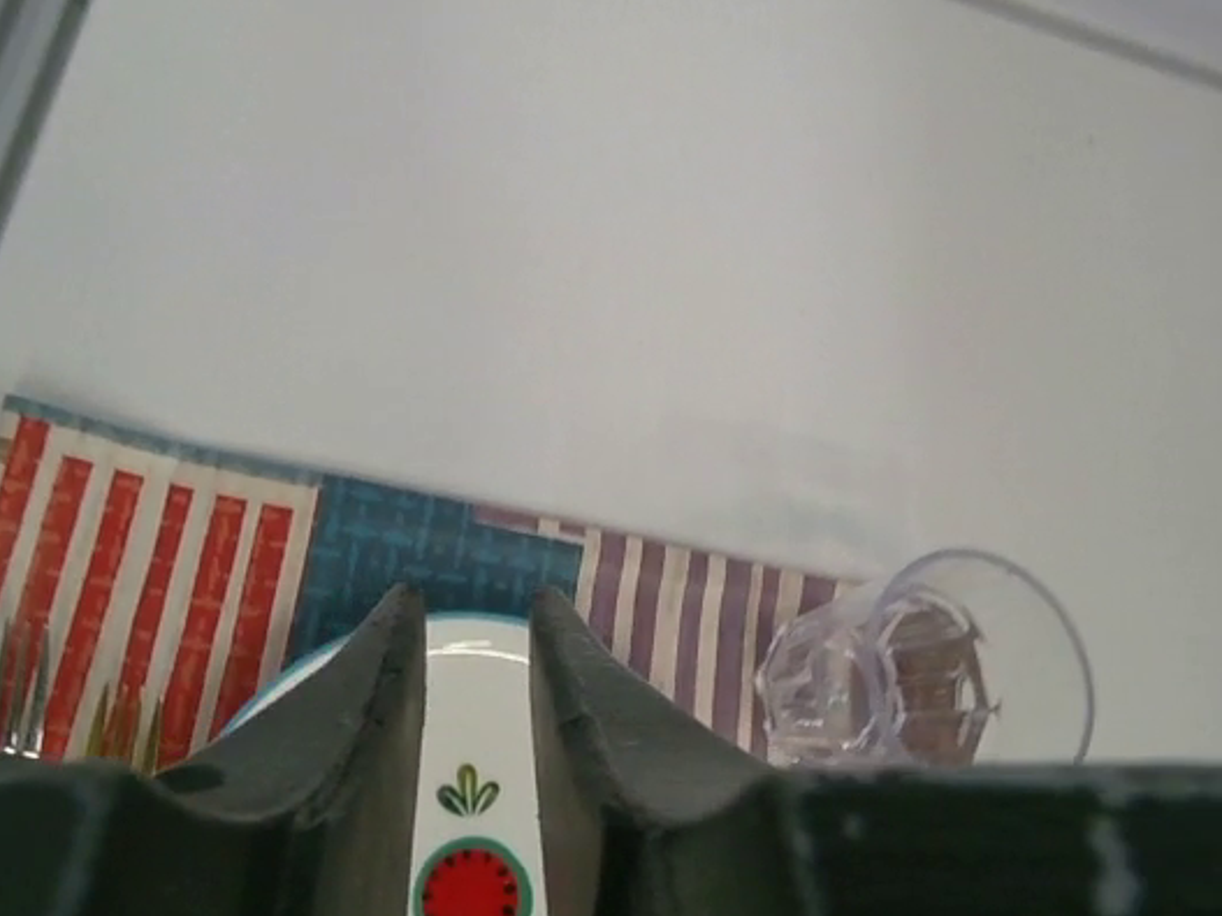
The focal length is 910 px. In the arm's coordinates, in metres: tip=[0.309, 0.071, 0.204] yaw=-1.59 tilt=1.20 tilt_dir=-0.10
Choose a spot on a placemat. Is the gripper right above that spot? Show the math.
Placemat: at (184, 571)
Spot straight below the gripper: (374, 709)
Offset right in the image ≈ -0.070 m
Offset up in the image ≈ 0.049 m
Image right, in the arm's axes = (cos(yaw), sin(yaw)) = (cos(-1.59), sin(-1.59)) = (-0.019, -1.000)
Image up, in the arm's axes = (-sin(yaw), cos(yaw)) = (1.000, -0.019)
Move = offset right · image right + offset up · image up = -0.070 · (-0.019, -1.000) + 0.049 · (1.000, -0.019) = (0.050, 0.069) m
Goal = tip + move = (0.309, 0.071) + (0.050, 0.069) = (0.359, 0.140) m
Distance to move = √(0.050² + 0.069²) = 0.085 m
Lined up (within 0.02 m)? 0.085 ≥ 0.02, so no
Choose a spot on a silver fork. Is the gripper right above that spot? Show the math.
Silver fork: at (3, 706)
Spot straight below the gripper: (374, 709)
Offset right in the image ≈ -0.124 m
Offset up in the image ≈ 0.000 m
Image right, in the arm's axes = (cos(yaw), sin(yaw)) = (cos(-1.59), sin(-1.59)) = (-0.019, -1.000)
Image up, in the arm's axes = (-sin(yaw), cos(yaw)) = (1.000, -0.019)
Move = offset right · image right + offset up · image up = -0.124 · (-0.019, -1.000) + 0.000 · (1.000, -0.019) = (0.002, 0.124) m
Goal = tip + move = (0.309, 0.071) + (0.002, 0.124) = (0.311, 0.195) m
Distance to move = √(0.002² + 0.124²) = 0.124 m
Lined up (within 0.02 m)? 0.124 ≥ 0.02, so no
